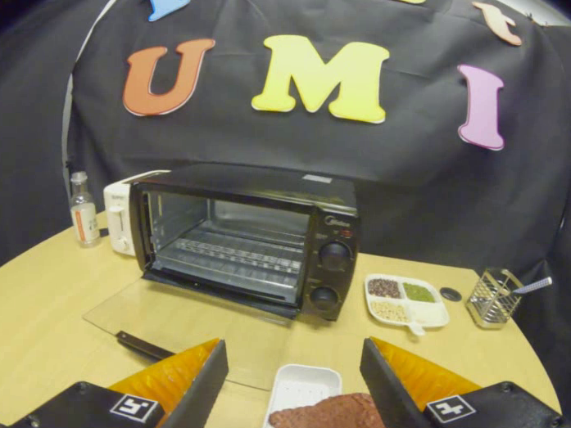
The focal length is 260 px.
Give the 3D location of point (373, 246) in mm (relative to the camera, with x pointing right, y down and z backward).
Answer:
(246, 101, -700)

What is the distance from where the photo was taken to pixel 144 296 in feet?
1.221

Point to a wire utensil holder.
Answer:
(494,299)

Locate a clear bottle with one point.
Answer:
(84, 213)

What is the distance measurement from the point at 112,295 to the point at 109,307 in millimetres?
35

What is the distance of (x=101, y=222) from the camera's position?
64.6 cm

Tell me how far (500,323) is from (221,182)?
0.568m

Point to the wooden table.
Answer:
(13,335)

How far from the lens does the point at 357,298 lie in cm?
42.9

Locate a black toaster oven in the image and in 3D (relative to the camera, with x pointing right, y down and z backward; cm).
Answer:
[250,237], at (-7.1, 5.4, -52.8)

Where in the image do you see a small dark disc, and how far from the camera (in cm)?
(450,295), 43.4 cm

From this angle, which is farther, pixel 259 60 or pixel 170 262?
pixel 259 60

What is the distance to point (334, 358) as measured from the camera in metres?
0.290

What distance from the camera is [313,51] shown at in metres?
0.588

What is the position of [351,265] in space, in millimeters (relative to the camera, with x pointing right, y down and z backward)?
(82, 73, -315)

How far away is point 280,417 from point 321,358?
135mm

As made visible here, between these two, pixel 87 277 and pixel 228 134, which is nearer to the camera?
pixel 87 277

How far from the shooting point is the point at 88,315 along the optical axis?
293 mm

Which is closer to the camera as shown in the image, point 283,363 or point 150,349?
point 150,349

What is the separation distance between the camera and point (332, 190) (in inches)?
15.56

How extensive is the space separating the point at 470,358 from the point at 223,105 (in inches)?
32.94

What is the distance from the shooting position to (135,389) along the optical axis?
69mm

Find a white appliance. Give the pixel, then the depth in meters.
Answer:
(120, 217), 0.446 meters
